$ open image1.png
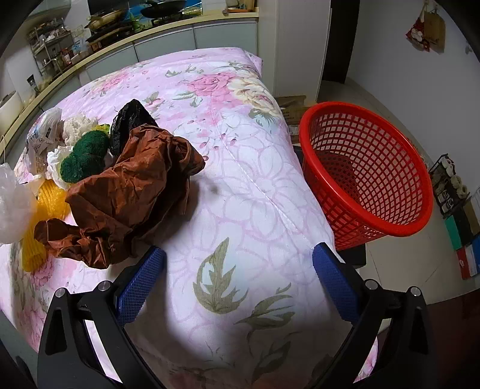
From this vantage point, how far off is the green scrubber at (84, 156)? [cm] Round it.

11

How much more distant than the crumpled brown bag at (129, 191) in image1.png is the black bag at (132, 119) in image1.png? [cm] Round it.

4

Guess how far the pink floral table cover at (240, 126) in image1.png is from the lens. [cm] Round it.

16

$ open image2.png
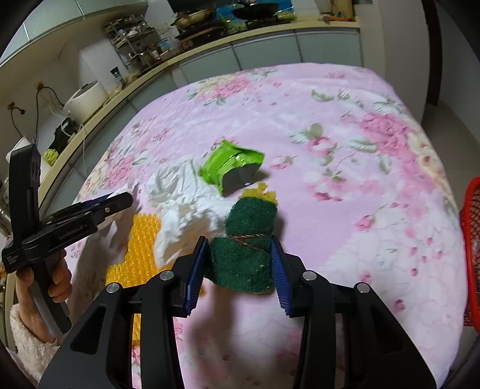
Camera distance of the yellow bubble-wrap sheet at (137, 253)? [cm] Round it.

13

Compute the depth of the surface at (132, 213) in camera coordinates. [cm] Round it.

20

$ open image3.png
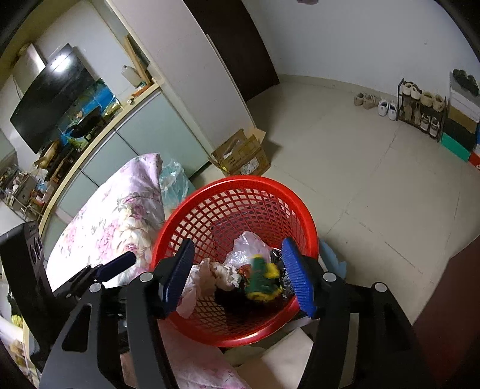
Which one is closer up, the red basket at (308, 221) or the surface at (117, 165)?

red basket at (308, 221)

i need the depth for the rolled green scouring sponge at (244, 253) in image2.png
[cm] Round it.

10

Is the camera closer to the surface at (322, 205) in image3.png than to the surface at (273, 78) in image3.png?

Yes

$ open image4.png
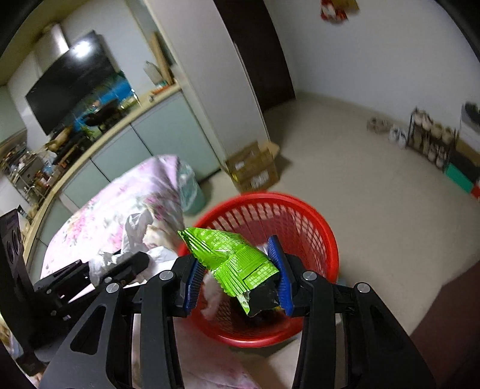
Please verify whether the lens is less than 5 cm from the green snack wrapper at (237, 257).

No

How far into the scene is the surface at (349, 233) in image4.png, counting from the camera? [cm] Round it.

79

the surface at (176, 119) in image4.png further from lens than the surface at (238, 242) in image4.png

Yes

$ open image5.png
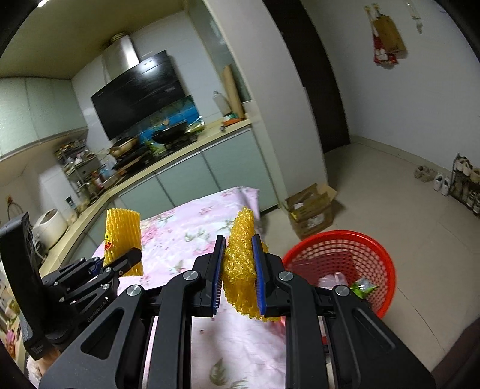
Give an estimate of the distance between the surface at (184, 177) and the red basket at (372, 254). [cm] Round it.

119

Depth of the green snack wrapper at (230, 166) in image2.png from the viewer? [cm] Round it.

15

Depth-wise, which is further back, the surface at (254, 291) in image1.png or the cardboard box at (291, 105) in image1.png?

cardboard box at (291, 105) in image1.png

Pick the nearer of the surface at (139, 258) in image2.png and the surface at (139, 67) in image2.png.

surface at (139, 258) in image2.png

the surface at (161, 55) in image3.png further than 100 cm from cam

No

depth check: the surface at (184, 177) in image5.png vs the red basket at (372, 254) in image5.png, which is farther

surface at (184, 177) in image5.png

